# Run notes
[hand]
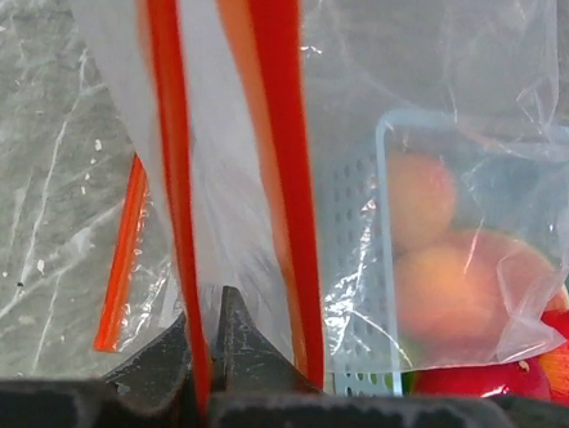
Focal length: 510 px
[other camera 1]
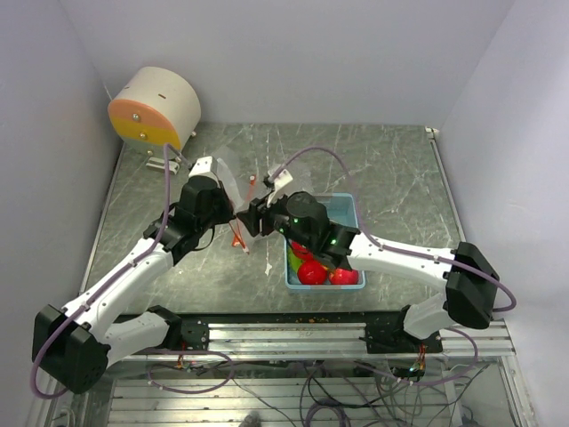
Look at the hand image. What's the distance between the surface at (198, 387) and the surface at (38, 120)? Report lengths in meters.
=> 0.272 m.
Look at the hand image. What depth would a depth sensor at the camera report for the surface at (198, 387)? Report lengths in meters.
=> 0.078 m.
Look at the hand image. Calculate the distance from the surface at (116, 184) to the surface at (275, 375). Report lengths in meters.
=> 0.257 m.
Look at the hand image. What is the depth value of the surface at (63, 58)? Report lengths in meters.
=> 0.310 m.
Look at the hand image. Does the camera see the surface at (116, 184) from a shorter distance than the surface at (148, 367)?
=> No.
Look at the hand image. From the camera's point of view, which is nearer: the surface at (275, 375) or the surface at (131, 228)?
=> The surface at (275, 375).
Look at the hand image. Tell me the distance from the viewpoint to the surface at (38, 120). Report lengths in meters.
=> 0.298 m.
